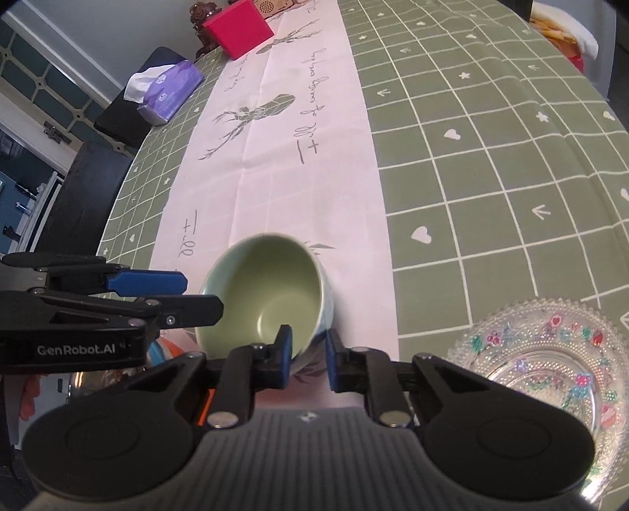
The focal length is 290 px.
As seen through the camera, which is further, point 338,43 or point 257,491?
point 338,43

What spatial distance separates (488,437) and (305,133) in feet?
1.067

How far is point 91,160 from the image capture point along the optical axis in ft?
1.662

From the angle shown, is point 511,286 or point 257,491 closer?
point 257,491

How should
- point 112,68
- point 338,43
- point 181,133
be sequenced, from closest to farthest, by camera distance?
point 338,43, point 181,133, point 112,68

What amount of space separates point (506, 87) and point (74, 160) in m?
0.792

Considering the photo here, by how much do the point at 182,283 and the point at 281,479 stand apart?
0.177m

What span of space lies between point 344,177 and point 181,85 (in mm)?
547

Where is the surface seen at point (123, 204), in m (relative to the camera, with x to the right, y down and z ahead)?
(-0.361, -0.119, 0.481)

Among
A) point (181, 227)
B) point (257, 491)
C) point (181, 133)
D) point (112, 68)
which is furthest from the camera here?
point (112, 68)

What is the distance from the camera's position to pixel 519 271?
162 mm

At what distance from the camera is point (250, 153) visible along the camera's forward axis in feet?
1.122

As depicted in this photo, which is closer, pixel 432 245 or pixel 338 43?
pixel 432 245

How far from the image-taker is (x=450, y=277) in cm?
18.5

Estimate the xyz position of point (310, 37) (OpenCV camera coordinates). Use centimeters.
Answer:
(0.2, -43.6, 44.1)

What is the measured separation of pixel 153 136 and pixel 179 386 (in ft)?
2.236

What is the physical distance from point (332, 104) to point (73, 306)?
1.083ft

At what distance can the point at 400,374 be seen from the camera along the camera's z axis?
84mm

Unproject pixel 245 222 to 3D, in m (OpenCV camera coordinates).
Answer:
(-0.066, -0.044, 0.294)

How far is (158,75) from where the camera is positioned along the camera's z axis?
52.0 cm

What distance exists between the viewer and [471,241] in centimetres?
18.7

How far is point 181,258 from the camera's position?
322 mm

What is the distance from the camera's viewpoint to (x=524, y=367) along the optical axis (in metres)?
0.126
